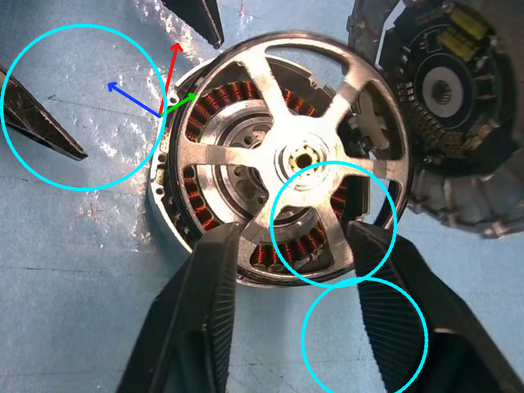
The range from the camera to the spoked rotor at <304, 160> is 98 millimetres.
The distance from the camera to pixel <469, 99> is 95 millimetres.
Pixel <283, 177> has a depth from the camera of 97 millimetres.
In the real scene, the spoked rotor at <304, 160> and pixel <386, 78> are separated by 48 millimetres, point to point.
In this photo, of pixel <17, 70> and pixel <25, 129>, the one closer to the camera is pixel <25, 129>.
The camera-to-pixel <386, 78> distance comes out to 114 millimetres.
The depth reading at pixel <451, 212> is 108 millimetres.
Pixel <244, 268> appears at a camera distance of 105 millimetres.
